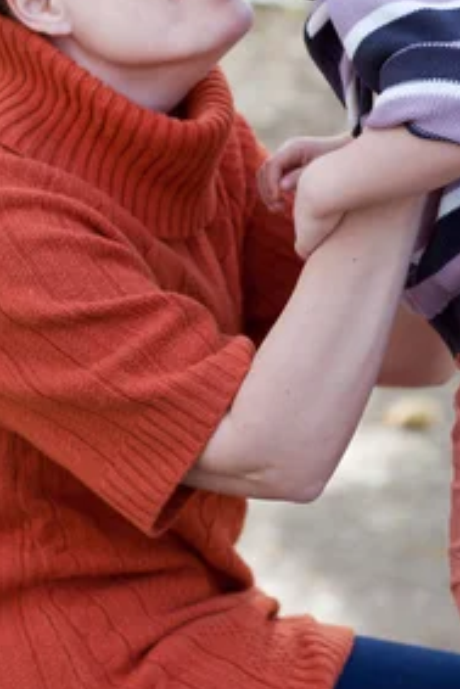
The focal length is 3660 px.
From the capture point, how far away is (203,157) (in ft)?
15.2

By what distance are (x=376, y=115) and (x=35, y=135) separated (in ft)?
2.15

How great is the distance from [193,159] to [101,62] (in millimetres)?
170

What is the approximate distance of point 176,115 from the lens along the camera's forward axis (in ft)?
15.7

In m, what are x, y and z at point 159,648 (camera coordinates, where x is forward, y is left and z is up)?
(4.55, 0.09, -0.38)

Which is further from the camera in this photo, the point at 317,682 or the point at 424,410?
the point at 424,410

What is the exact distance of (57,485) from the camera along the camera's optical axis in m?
4.54

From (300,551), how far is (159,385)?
143 inches

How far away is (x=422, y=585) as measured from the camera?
7566 mm

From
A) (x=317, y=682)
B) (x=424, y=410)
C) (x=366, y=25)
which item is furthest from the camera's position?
(x=424, y=410)

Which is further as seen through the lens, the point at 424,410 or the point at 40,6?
the point at 424,410

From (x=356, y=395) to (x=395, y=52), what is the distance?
52 centimetres

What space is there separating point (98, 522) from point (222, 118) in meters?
0.54

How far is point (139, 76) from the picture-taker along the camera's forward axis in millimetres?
4622

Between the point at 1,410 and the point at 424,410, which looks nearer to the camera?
the point at 1,410

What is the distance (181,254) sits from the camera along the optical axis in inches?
187

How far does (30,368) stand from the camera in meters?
4.18

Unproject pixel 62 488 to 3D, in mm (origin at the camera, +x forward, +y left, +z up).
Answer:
(4547, 208, -178)

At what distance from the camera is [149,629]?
4.58 metres

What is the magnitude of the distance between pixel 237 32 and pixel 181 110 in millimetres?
247

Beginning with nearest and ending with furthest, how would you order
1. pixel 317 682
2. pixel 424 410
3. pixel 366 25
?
pixel 366 25 → pixel 317 682 → pixel 424 410

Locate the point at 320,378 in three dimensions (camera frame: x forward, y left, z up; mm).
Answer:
(4215, -104, -39)

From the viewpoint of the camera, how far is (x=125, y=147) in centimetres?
451
